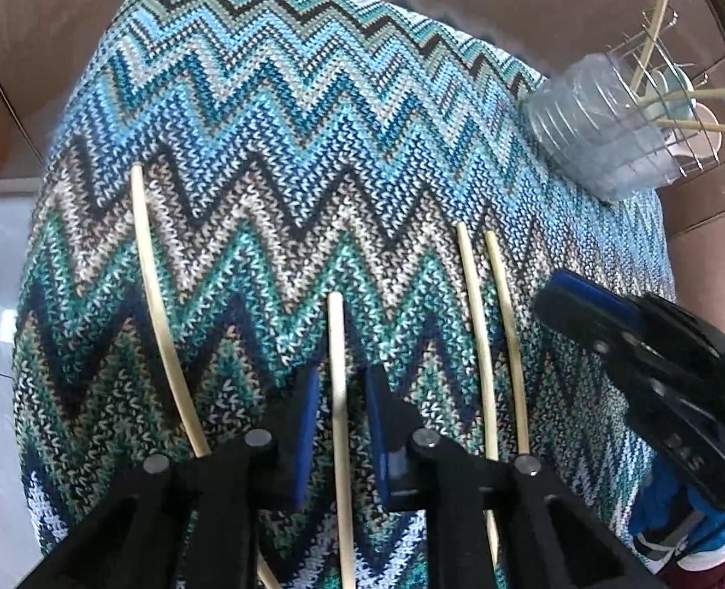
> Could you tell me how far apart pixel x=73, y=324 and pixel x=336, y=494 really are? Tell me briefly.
I get 11.6 centimetres.
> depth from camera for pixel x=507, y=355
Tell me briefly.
15.9 centimetres, roughly.
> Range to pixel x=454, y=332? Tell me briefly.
I'd estimate 14.9 centimetres.
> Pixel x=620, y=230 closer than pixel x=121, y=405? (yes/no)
no
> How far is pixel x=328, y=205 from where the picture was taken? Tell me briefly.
I'd estimate 13.8 centimetres.
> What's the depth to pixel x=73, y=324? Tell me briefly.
That's 8.4 centimetres.
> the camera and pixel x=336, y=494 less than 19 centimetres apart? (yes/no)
yes
